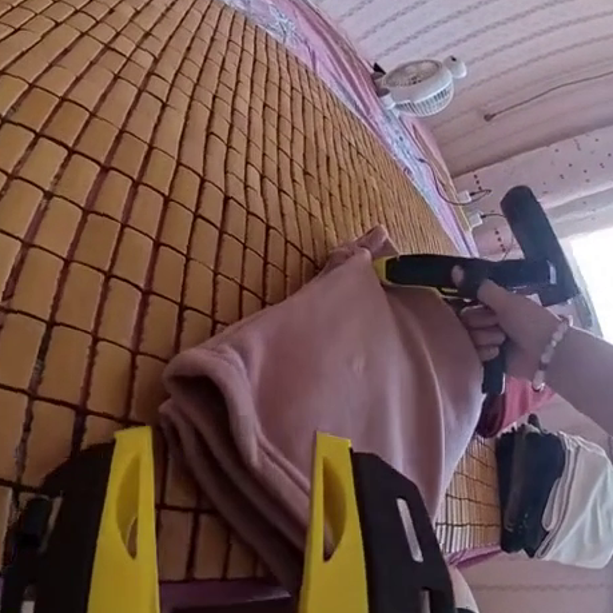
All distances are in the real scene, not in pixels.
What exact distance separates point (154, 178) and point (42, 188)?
0.240 ft

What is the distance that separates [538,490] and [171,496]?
0.692 metres

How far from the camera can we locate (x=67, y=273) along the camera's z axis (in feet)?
0.488

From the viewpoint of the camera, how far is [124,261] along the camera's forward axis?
177 millimetres

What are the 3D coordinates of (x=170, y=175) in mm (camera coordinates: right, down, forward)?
(-81, -87, 228)

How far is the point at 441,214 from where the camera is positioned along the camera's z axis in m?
1.020

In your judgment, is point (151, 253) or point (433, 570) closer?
point (433, 570)

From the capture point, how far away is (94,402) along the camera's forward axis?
0.134m

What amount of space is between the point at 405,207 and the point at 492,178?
149.6 cm

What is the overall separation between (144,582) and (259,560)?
0.136 meters

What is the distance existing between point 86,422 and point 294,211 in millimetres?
265

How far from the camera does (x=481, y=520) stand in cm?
50.2

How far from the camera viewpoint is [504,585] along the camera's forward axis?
1.105 meters

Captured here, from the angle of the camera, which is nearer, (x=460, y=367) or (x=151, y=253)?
(x=151, y=253)

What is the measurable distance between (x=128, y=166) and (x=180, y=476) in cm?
17.8

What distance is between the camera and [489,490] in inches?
22.80

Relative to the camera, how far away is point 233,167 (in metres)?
0.293

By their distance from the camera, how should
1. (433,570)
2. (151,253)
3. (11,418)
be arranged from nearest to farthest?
1. (433,570)
2. (11,418)
3. (151,253)

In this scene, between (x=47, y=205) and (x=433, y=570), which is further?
(x=47, y=205)

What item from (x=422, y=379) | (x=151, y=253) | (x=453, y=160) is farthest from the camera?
(x=453, y=160)

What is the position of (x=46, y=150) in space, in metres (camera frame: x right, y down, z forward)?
(-0.128, -0.093, 0.165)

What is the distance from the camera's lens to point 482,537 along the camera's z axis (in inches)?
19.32

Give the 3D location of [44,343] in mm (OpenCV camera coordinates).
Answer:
(-104, 9, 128)
